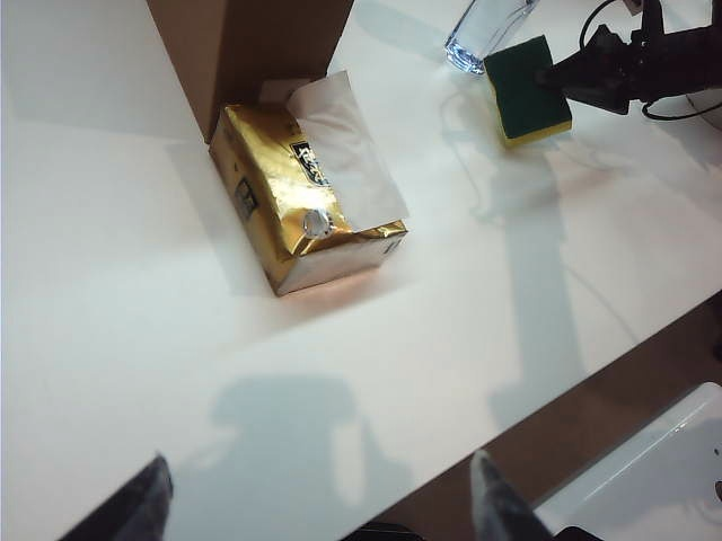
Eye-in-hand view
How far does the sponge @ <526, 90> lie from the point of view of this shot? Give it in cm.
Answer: 54.7 centimetres
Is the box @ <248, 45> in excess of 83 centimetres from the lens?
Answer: no
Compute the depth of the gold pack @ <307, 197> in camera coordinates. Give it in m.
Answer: 0.357 metres
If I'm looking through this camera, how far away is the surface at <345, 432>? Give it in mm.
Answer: 356 millimetres
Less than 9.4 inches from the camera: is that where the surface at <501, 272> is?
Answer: no
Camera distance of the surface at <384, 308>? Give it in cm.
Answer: 41.5 centimetres
